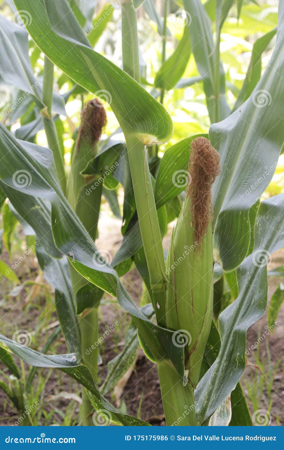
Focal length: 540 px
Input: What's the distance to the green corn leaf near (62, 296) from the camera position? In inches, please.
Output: 36.9
